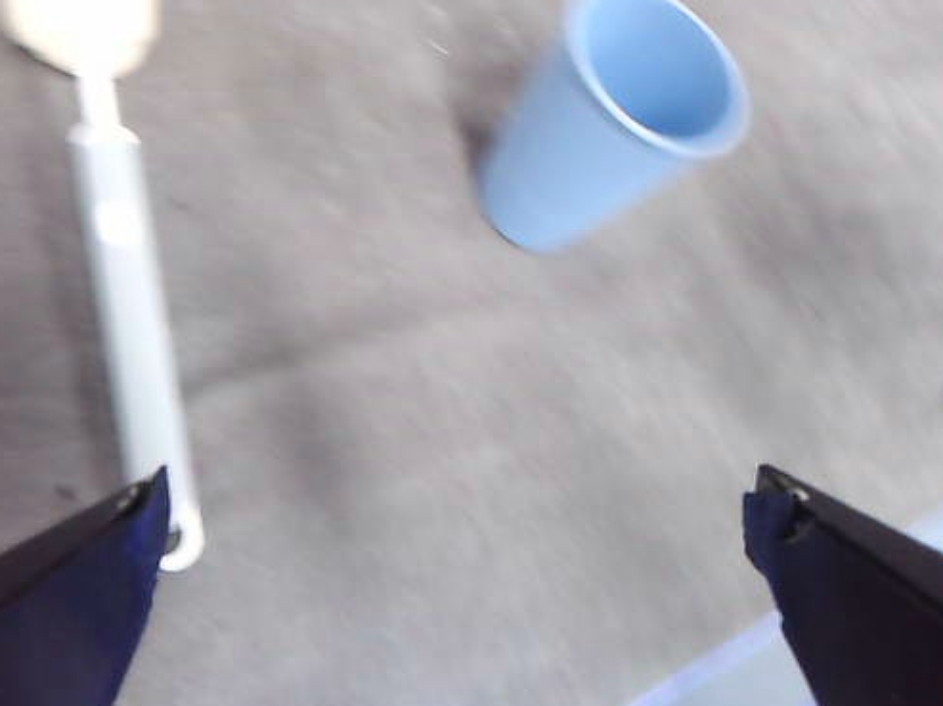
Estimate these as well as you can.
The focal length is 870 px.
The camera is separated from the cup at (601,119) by 335 millimeters.
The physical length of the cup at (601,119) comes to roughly 117 millimeters.
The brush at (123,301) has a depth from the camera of 307 millimeters.
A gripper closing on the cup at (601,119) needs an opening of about 75 millimeters.
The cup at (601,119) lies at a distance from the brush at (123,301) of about 189 millimeters.
